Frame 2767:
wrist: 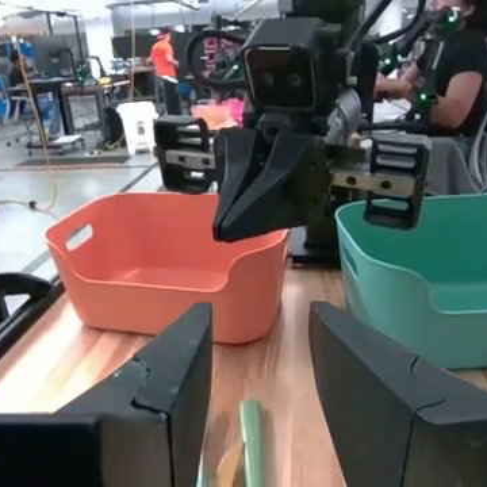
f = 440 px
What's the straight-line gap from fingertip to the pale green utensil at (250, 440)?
0.286 meters
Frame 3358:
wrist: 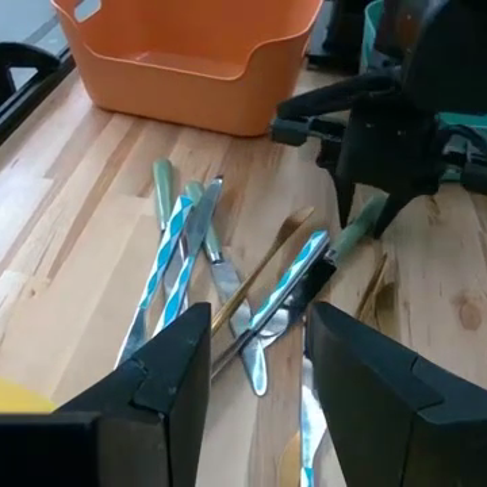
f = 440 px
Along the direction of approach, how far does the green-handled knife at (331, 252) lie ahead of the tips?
0.262 meters
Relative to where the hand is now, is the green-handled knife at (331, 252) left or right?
right
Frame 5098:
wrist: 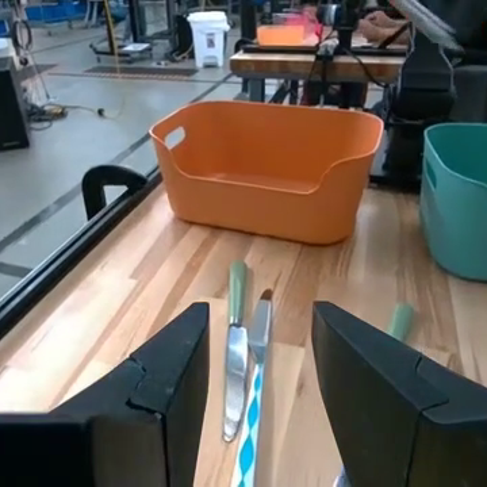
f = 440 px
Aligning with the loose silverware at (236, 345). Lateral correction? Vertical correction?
left by 0.001 meters / down by 0.165 meters
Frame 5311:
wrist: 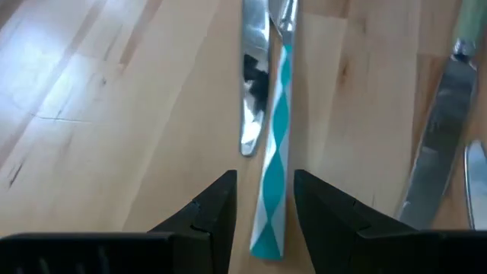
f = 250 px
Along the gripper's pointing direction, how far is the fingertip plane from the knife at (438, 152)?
0.007 meters
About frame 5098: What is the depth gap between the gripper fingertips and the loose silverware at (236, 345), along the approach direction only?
0.249 meters
